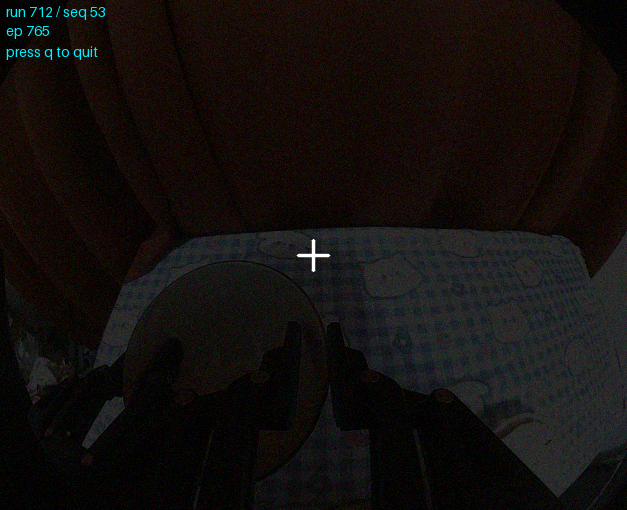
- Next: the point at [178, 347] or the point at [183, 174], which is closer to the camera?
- The point at [178, 347].
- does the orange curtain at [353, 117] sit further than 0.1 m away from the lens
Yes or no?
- Yes.
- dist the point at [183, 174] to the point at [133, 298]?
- 0.243 m.
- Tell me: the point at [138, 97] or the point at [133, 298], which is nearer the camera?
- The point at [138, 97].
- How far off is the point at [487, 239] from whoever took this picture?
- 0.402 m.
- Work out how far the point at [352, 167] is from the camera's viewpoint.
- 0.337 m.
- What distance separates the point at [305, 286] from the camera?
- 0.362 m.
